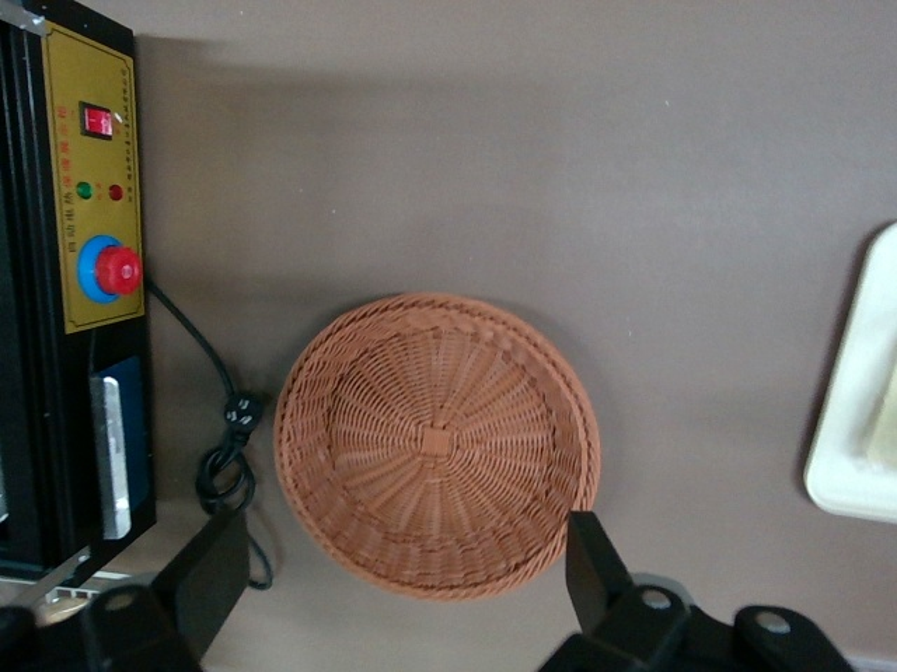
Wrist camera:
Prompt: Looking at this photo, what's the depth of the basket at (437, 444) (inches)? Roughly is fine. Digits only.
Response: 20

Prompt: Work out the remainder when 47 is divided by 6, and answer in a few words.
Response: The remainder is 5.

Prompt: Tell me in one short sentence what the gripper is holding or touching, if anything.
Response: The gripper doesn't appear to be holding anything.

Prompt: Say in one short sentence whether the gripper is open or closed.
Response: The gripper is open.

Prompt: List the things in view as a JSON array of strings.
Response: ["round woven basket", "black machine with a gold control panel", "coiled black power cord with plug", "white tray", "black gripper fingers", "grey surface"]

